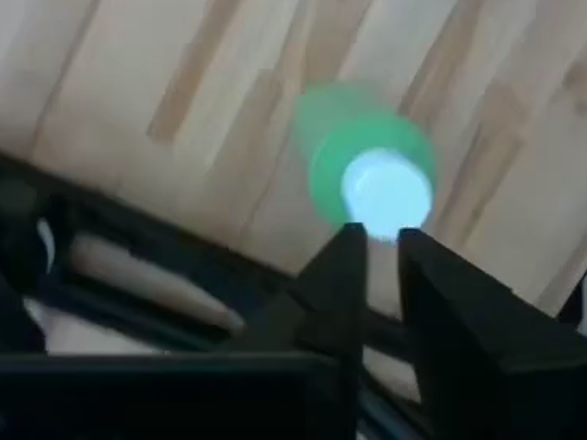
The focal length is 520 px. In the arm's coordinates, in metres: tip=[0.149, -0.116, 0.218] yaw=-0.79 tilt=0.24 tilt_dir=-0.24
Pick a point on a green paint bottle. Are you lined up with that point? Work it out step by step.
Green paint bottle: at (368, 151)
Spot straight below the gripper: (280, 110)
Gap right in the image ≈ 0.016 m
Gap up in the image ≈ 0.004 m
Image right, in the arm's axes = (cos(yaw), sin(yaw)) = (cos(-0.79), sin(-0.79)) = (0.704, -0.710)
Image up, in the arm's axes = (-sin(yaw), cos(yaw)) = (0.710, 0.704)
Move = gap right × image right + gap up × image up = 0.016 × (0.704, -0.710) + 0.004 × (0.710, 0.704) = (0.014, -0.009) m
Target = tip + move = (0.149, -0.116) + (0.014, -0.009) = (0.163, -0.125) m
Distance to move = √(0.014² + (-0.009)²) = 0.017 m
Lined up (within 0.02 m)? 0.017 < 0.02, so yes
